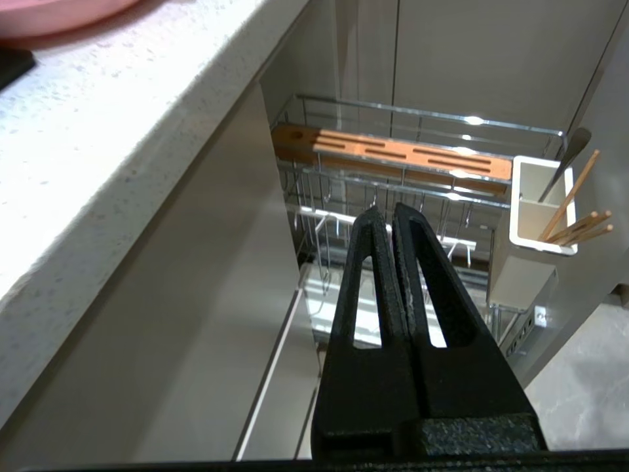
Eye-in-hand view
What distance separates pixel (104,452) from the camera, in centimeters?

27.3 centimeters

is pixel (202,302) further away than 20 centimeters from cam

Yes

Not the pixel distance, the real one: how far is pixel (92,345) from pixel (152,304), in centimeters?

5.7 centimeters

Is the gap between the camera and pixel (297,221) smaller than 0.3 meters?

No

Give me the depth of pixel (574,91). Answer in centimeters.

63.4 centimeters

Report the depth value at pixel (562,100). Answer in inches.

25.6 inches

